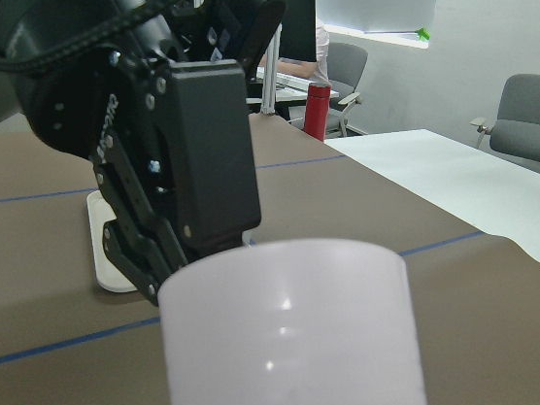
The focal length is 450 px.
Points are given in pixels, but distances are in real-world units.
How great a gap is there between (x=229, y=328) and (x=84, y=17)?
15.1 cm

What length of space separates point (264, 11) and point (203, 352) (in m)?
0.164

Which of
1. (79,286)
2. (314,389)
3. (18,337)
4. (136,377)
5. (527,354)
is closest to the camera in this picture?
(314,389)

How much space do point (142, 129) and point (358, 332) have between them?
110mm

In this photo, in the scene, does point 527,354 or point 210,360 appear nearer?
point 210,360

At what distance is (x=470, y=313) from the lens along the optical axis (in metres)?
0.590

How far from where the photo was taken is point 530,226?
106.7 centimetres

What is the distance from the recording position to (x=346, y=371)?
0.110m

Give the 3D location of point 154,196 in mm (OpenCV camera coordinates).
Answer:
(-46, -2, 177)

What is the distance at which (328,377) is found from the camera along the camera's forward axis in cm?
10.9

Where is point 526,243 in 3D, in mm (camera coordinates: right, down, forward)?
(562, 89, 993)

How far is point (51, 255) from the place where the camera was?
63.8 cm

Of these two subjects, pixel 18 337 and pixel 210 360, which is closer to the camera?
pixel 210 360

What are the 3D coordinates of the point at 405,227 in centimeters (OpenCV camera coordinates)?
(23.8, 4.4, 79.3)

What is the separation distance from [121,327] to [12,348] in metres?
0.115

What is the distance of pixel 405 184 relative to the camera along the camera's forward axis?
1.243m

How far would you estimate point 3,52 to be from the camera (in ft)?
0.657

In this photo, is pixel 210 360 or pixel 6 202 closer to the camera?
pixel 210 360

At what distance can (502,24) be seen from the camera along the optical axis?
2617 millimetres

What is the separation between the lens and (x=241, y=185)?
15.9cm

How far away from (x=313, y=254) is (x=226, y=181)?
53mm

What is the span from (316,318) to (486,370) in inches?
18.86

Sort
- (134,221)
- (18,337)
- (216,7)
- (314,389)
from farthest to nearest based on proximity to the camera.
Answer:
(18,337) → (216,7) → (134,221) → (314,389)
